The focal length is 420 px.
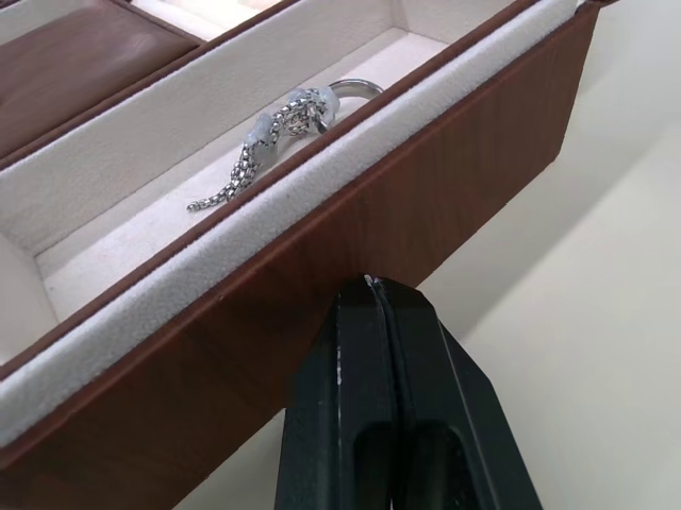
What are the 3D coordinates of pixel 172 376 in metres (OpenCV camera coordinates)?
(-0.029, 0.022, 0.073)

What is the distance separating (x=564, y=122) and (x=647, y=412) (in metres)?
0.084

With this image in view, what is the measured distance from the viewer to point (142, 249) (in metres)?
0.139

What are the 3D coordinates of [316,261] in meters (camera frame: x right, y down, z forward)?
(-0.005, 0.002, 0.083)

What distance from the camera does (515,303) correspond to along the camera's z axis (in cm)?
11.3

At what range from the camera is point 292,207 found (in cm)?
7.4

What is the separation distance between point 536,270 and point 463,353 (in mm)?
60

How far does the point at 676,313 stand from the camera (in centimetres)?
10.2

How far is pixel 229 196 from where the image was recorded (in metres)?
0.142

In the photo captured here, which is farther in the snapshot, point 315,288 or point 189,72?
point 189,72

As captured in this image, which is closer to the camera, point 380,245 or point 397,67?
point 380,245

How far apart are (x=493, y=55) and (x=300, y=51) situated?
0.088m

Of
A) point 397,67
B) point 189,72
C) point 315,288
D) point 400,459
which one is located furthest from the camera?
point 397,67

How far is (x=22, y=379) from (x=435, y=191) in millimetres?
87

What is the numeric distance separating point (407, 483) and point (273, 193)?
5.0 centimetres

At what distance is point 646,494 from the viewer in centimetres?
8.2

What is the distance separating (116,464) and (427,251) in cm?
8.6

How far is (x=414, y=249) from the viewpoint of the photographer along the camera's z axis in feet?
0.354

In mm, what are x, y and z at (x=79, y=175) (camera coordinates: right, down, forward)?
(-85, -26, 134)

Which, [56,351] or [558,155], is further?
[558,155]

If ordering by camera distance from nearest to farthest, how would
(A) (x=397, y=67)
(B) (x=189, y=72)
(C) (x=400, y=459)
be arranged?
(C) (x=400, y=459)
(B) (x=189, y=72)
(A) (x=397, y=67)

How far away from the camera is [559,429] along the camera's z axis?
0.305 ft

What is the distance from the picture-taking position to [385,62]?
163mm
